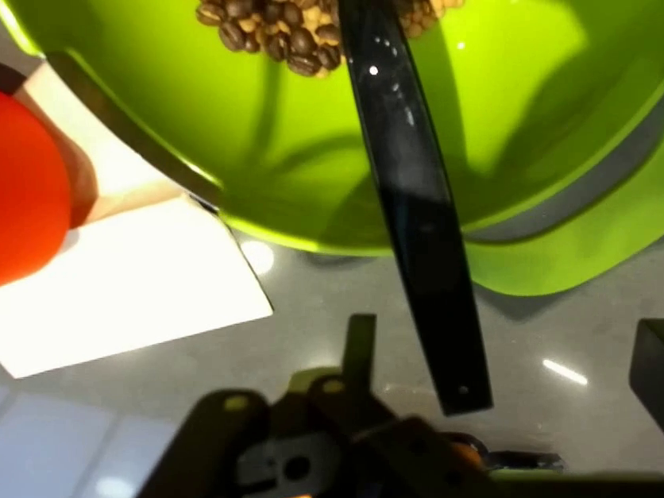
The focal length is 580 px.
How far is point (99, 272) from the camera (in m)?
0.29
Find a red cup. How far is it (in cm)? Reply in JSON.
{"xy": [14, 199], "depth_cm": 21.6}
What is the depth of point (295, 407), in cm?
12.0
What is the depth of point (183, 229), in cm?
27.1
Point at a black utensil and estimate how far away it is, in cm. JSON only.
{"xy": [422, 214], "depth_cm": 17.0}
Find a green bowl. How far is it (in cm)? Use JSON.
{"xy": [530, 271], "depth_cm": 19.2}
